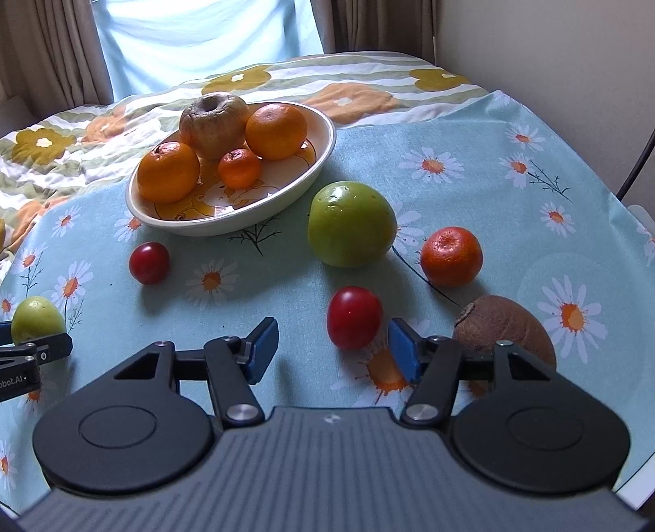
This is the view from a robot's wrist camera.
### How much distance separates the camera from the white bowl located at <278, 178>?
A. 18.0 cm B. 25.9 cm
B.

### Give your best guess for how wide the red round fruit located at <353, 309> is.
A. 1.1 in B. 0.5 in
A.

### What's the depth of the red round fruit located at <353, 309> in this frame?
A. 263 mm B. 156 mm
B.

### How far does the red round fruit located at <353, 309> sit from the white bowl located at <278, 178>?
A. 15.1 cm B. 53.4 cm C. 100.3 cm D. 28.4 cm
A.

